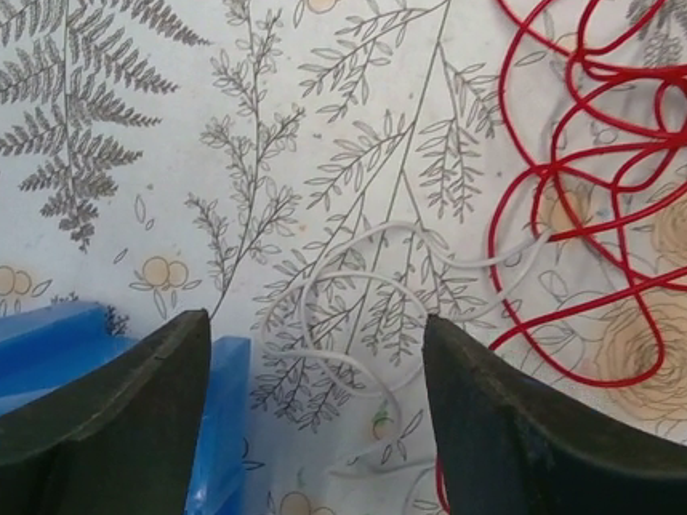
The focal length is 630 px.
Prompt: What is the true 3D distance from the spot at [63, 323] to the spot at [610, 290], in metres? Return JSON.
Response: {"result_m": 0.167}

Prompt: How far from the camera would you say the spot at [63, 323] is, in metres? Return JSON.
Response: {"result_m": 0.189}

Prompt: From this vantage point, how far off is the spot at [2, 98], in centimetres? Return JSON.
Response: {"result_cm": 21.5}

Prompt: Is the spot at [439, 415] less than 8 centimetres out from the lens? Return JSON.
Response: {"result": false}

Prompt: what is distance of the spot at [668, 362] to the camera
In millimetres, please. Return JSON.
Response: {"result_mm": 193}

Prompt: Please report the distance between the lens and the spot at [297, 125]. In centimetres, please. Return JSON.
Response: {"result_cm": 20.2}

